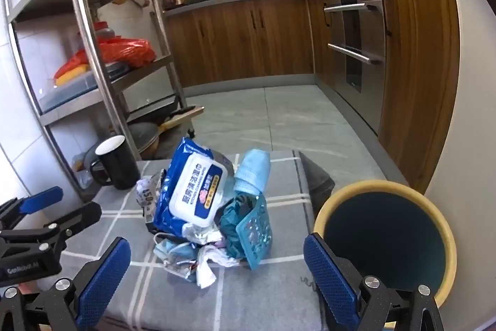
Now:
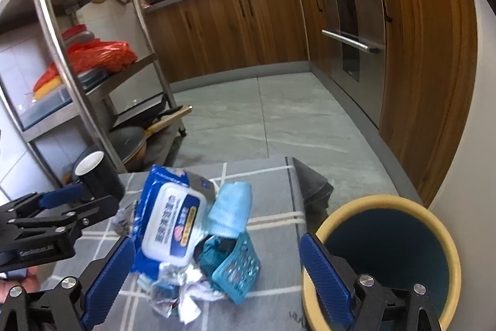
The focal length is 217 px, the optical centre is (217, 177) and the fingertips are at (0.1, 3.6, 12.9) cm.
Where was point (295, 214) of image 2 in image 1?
[302, 195]
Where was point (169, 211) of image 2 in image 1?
[196, 177]
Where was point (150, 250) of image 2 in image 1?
[177, 210]
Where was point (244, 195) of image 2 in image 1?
[265, 159]
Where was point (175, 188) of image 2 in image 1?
[201, 158]
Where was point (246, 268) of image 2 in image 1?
[261, 232]
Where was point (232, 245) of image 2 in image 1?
[253, 203]
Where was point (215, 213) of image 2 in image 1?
[241, 172]
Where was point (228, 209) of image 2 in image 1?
[251, 169]
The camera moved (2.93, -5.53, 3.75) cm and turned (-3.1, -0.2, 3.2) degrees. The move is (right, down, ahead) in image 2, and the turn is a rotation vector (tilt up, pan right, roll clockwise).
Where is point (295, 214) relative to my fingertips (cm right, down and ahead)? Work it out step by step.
Match in image 1: (302, 195)
Lens distortion: small
With the camera's turn undone = (302, 195) rotated by (3.1, 0.2, -3.2) degrees = (303, 178)
Shift in y = 178 − 214 = -36 px
Pixels from centre = 178 − 177 = 1 px
Depth = (focal length × move down − pixels from centre × move ahead) / shift = (217 × (-5.53) − 1 × 3.75) / (-36) = (-1200.01 − 3.75) / (-36) = -1203.76 / (-36) = 33.4 cm
Right of the camera ≈ 12.6 cm
Down from the camera ≈ 6.0 cm
Offset = (right, down, depth) − fingertips = (12.6, 6.0, 33.4) − (0.1, 3.6, 12.9) = (12.5, 2.4, 20.5) cm
Would the fingertips close on that exact spot? no
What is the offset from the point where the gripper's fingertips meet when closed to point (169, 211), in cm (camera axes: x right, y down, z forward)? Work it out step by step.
Match in image 1: (196, 177)
Lens distortion: small
With the camera's turn undone = (196, 177) rotated by (3.1, 0.2, -3.2) degrees = (196, 166)
Shift in y = 166 − 211 = -45 px
Pixels from centre = 166 − 177 = -11 px
Depth = (focal length × move down − pixels from centre × move ahead) / shift = (217 × (-5.53) − (-11) × 3.75) / (-45) = (-1200.01 − (-41.25)) / (-45) = -1158.76 / (-45) = 25.8 cm
Right of the camera ≈ -5.9 cm
Down from the camera ≈ 4.1 cm
Offset = (right, down, depth) − fingertips = (-5.9, 4.1, 25.8) − (0.1, 3.6, 12.9) = (-6.0, 0.5, 12.9) cm
Would the fingertips close on that exact spot? no
